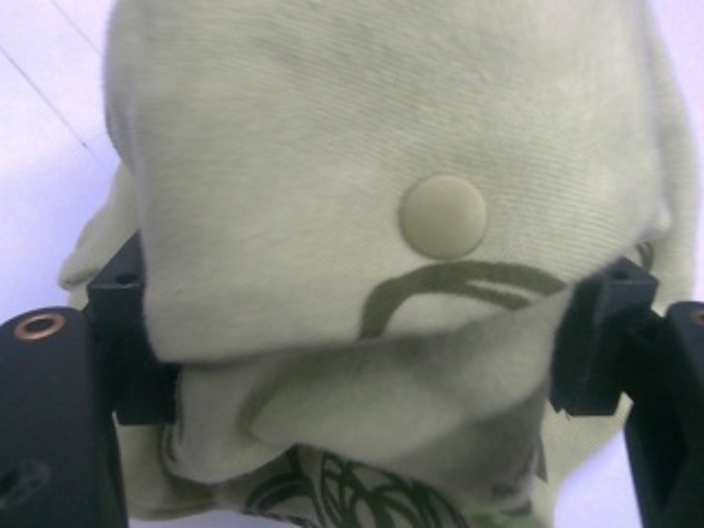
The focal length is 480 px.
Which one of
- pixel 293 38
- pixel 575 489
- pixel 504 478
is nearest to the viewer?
pixel 293 38

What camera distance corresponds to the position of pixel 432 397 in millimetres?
82

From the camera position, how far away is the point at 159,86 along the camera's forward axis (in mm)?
64

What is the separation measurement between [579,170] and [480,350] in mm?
31

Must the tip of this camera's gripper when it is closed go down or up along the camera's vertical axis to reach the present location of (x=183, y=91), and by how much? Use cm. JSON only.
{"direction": "up", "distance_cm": 1.9}

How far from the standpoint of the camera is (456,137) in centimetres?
6.7

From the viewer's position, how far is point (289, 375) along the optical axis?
81 mm

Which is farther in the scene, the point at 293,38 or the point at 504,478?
the point at 504,478

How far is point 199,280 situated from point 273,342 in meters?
0.01

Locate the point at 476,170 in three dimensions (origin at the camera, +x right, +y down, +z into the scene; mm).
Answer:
(17, -13, 68)

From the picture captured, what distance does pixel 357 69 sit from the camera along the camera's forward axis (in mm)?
65

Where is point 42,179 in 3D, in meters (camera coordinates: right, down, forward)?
(-0.117, -0.032, 0.174)

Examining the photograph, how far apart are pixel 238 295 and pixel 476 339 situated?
0.127 feet

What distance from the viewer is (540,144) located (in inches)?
2.71

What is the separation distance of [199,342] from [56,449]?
0.076 ft

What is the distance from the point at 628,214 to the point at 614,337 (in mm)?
22

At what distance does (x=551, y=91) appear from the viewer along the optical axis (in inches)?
2.72

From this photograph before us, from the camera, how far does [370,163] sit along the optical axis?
0.220ft

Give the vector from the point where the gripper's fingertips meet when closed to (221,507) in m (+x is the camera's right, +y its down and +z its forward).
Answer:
(-0.037, 0.074, 0.026)

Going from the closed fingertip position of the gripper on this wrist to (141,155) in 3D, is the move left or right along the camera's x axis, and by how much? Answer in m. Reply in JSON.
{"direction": "left", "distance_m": 0.029}

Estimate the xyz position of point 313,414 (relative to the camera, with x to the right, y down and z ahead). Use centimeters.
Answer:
(-0.7, 2.6, 8.1)

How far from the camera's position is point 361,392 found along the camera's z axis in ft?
0.27

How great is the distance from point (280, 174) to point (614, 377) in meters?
0.07

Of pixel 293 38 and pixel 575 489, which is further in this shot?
pixel 575 489

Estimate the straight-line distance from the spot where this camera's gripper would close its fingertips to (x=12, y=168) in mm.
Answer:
147

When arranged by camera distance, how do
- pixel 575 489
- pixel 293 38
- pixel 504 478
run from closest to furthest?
pixel 293 38 < pixel 504 478 < pixel 575 489

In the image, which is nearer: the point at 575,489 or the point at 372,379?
the point at 372,379
